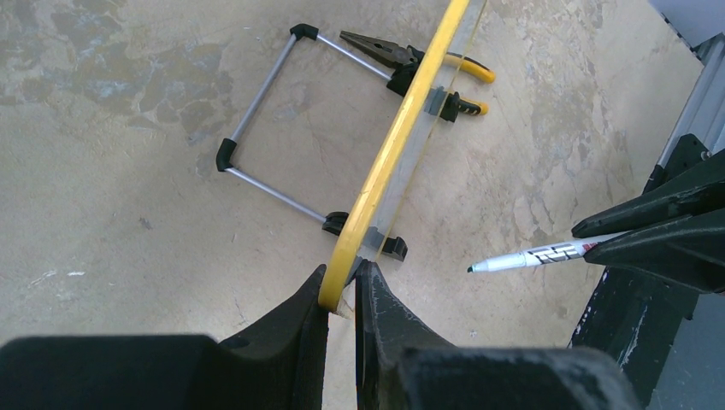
**Question:** The point at [38, 251] is how far from the camera (cm)? Digits only.
**Answer:** 24.6

**Question:** At what distance from the camera does the marker located at [534, 255] appear (cm)? Digits only.
**Answer:** 20.1

**Question:** Tell me which of the point at [669, 202] and the point at [376, 22] is more distant from the lens.
**Answer:** point at [376, 22]

**Question:** From the viewpoint of this shot, is the point at [666, 152] under 70 cm away?
**Answer:** Yes.

**Question:** Give me the range from the camera to the point at [562, 318]. Give it in cm. Digits only.
**Answer:** 37.2

**Question:** At what distance from the camera does the point at [494, 39] appear (cm)? Digits only.
**Answer:** 40.5

